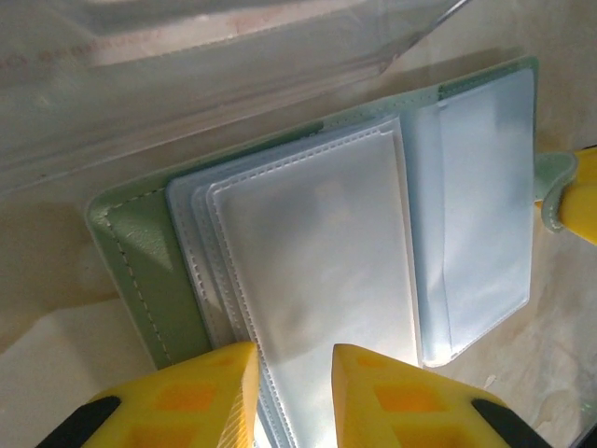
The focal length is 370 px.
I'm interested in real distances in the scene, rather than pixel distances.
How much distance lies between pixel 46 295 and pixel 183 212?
3.2cm

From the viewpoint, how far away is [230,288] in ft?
0.273

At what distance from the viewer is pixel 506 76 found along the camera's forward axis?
118mm

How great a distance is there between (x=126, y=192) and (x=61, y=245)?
0.017 m

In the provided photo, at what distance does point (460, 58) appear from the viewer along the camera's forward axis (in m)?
0.121

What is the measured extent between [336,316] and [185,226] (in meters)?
0.049

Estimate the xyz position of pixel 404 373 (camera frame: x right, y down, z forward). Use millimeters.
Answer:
(22, 29, 73)

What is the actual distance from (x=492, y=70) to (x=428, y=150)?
44 mm

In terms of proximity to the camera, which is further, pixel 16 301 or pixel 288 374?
pixel 288 374

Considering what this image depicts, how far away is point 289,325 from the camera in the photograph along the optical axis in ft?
0.307

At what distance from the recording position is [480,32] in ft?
0.405

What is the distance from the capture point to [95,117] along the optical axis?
0.068 metres

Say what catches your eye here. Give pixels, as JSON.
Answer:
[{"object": "clear plastic box", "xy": [215, 84]}]

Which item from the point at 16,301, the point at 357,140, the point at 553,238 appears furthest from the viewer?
the point at 553,238

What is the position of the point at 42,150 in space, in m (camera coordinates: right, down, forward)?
(-0.046, -0.014, 0.066)

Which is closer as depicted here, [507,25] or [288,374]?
[288,374]

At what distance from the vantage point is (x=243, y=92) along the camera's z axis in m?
0.082

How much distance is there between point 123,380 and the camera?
3.39 inches
